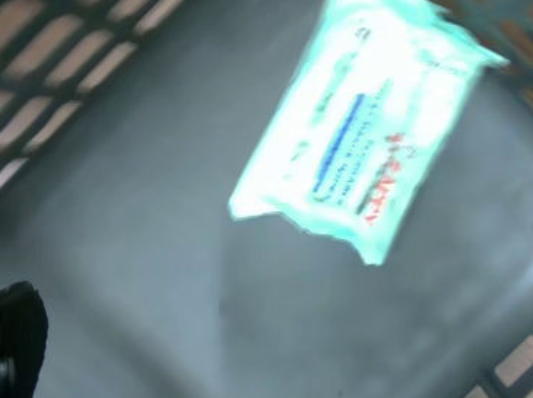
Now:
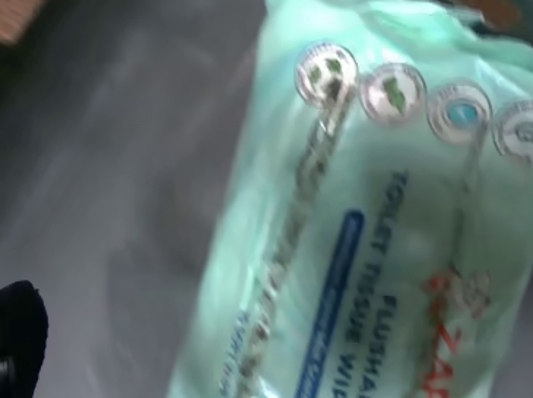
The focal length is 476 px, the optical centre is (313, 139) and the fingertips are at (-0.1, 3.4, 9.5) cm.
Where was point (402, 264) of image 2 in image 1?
[380, 124]
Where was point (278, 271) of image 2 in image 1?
[317, 115]
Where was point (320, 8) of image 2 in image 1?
out of view
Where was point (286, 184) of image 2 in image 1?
[328, 73]
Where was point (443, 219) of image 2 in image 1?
[404, 107]
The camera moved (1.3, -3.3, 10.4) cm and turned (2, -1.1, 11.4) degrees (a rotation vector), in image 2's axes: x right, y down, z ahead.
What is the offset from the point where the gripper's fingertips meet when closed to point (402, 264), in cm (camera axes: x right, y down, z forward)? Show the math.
Same point in image 1: (380, 124)
Lens distortion: small
Without the rotation = (380, 124) rotated by (-2, 1.1, -11.4) degrees = (387, 127)
Disparity in y = 127 - 264 = -137 px
Pixels from centre = 127 - 139 = -12 px
Depth = (focal length * move down - pixels from centre * move ahead) / disparity = (476 * (-3.3) - (-12) * 10.4) / (-137) = (-1570.8 - (-124.8)) / (-137) = -1446 / (-137) = 10.6 cm
Right of the camera = (x - centre x) * depth / focal length = (402 - 313) * 10.6 / 476 = 2.0 cm
Down from the camera = (y - centre y) * depth / focal length = (264 - 139) * 10.6 / 476 = 2.8 cm
From the fingertips = (right, down, depth) - fingertips = (2.0, 2.8, 10.6) - (-0.1, 3.4, 9.5) = (2.1, -0.6, 1.1) cm
Between the fingers? maybe
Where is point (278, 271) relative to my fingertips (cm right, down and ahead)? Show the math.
Same point in image 1: (317, 115)
Lens distortion: small
Without the rotation = (317, 115) rotated by (-2, 1.1, -11.4) degrees = (323, 130)
Disparity in y = 130 - 271 = -141 px
Pixels from centre = 130 - 139 = -9 px
Depth = (focal length * move down - pixels from centre * move ahead) / disparity = (476 * (-3.3) - (-9) * 10.4) / (-141) = (-1570.8 - (-93.6)) / (-141) = -1477.2 / (-141) = 10.5 cm
Right of the camera = (x - centre x) * depth / focal length = (278 - 313) * 10.5 / 476 = -0.8 cm
Down from the camera = (y - centre y) * depth / focal length = (271 - 139) * 10.5 / 476 = 2.9 cm
From the fingertips = (right, down, depth) - fingertips = (-0.8, 2.9, 10.5) - (-0.1, 3.4, 9.5) = (-0.7, -0.5, 1.0) cm
Between the fingers? maybe
